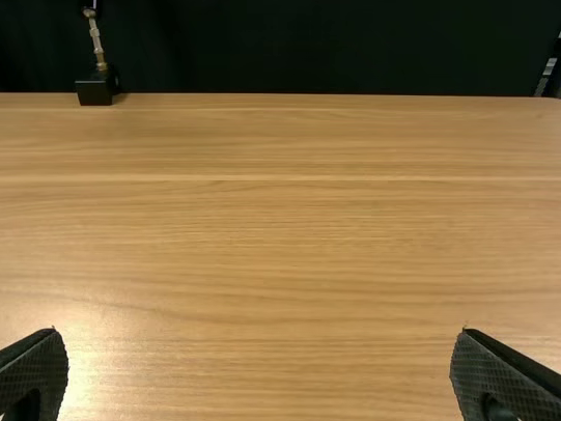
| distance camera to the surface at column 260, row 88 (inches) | 32 |
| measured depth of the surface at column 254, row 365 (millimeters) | 249 |
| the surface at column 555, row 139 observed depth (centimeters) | 51 |
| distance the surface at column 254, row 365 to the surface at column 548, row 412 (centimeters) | 20 |
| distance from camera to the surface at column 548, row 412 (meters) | 0.07 |
